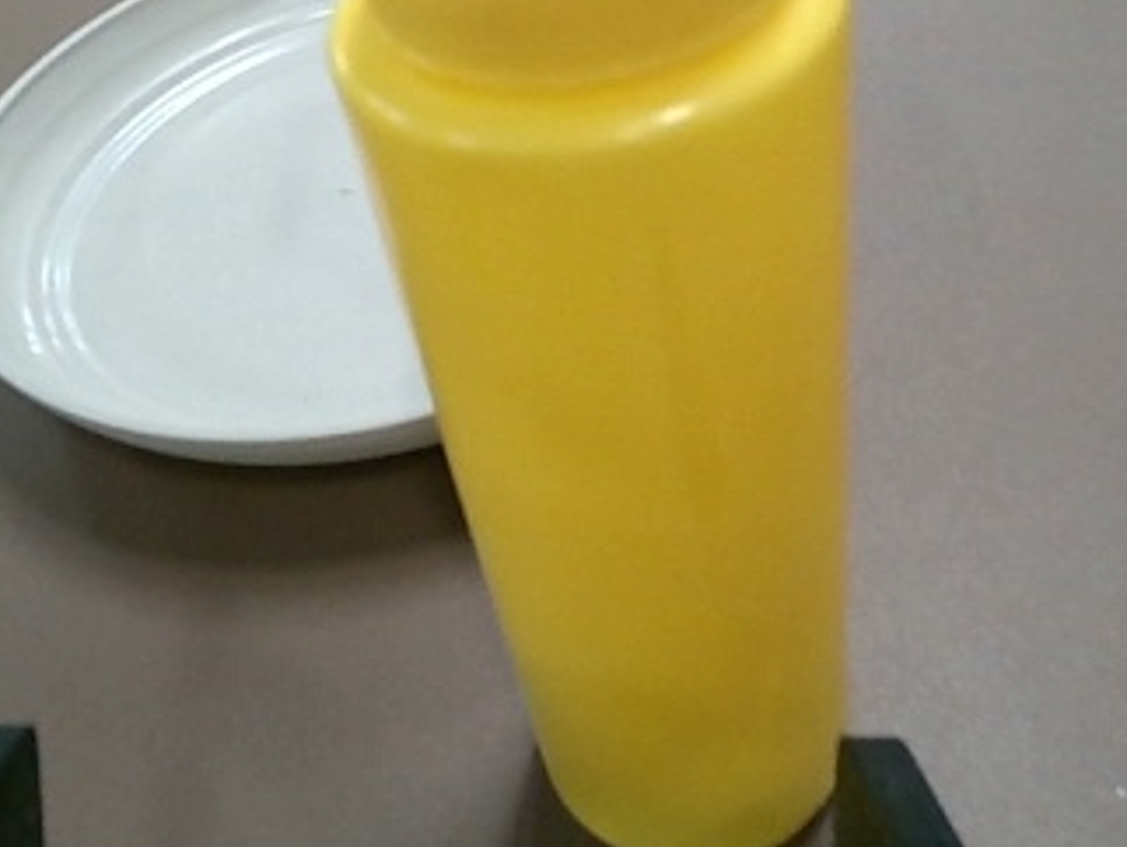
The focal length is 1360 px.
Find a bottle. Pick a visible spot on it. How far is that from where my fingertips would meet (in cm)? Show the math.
Where the fingertips would meet: pixel (451, 765), depth ≈ 16.4 cm
Bottle: pixel (589, 40), depth ≈ 10.3 cm
Ahead = object depth - fingertip depth = 10.3 - 16.4 = -6.1 cm
Right of the fingertips ≈ 1.5 cm
Down from the fingertips ≈ -7.7 cm
Straight-line distance = √(ahead² + right² + down²) = √((-6.1)² + 1.5² + (-7.7)²) = 9.9 cm
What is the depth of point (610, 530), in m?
0.14
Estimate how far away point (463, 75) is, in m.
0.11
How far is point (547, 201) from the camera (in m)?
0.11
